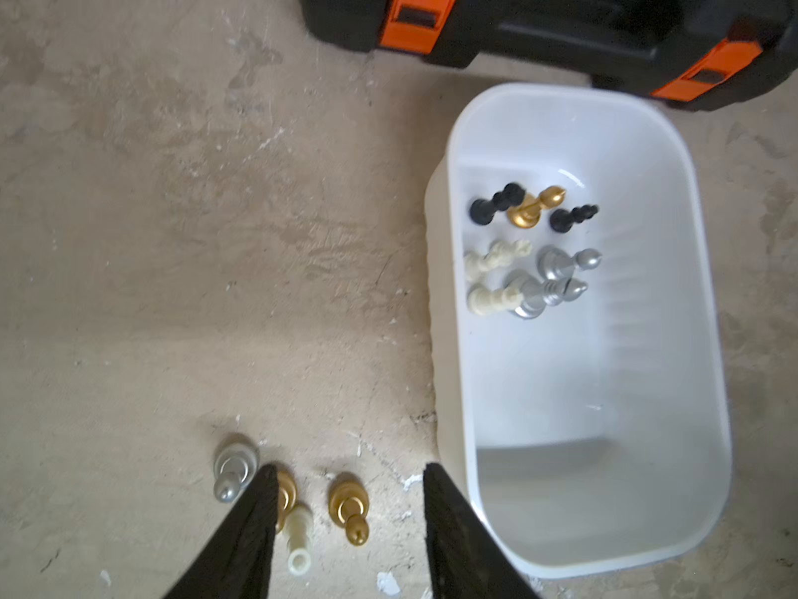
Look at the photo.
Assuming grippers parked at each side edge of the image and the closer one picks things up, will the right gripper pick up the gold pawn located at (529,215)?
yes
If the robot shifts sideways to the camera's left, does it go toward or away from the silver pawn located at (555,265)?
away from
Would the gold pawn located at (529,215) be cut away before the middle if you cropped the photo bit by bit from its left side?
no
